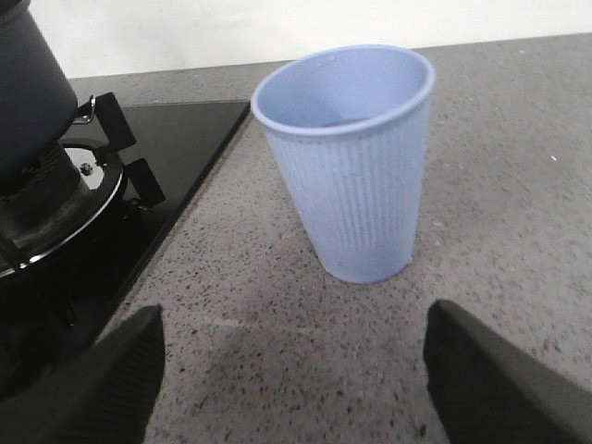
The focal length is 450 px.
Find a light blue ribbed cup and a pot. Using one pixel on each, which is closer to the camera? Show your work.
Light blue ribbed cup: pixel (342, 113), depth ~ 25.1 cm
Pot: pixel (38, 97), depth ~ 30.2 cm
Comparison: 25.1 < 30.2
Closer to the camera: light blue ribbed cup
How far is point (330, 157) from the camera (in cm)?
18.5
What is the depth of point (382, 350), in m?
0.22
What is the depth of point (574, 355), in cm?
20.0
